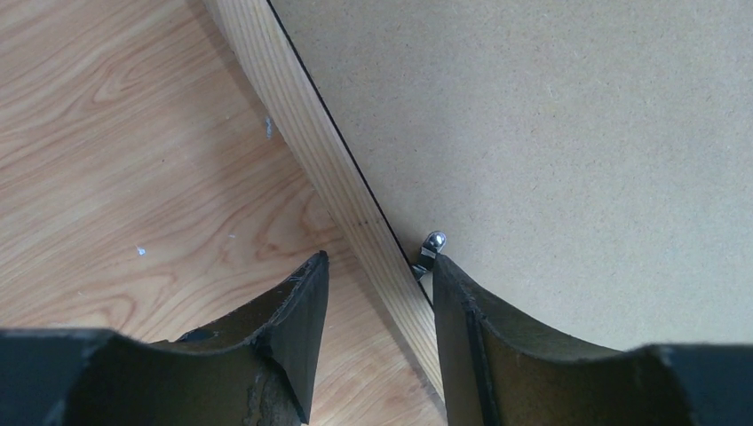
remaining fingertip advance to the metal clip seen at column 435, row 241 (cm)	0.7
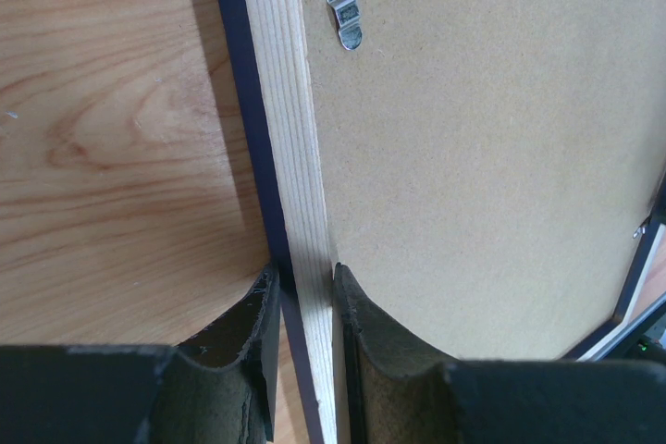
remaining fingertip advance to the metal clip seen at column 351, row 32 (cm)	4.8
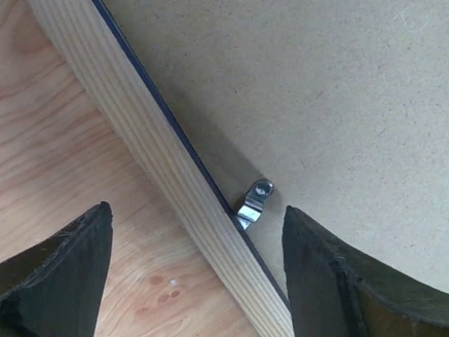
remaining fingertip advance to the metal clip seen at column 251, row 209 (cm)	1.0
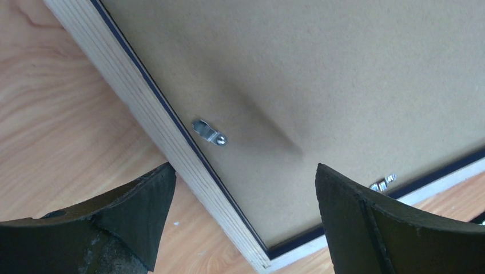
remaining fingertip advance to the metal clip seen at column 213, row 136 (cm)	1.1
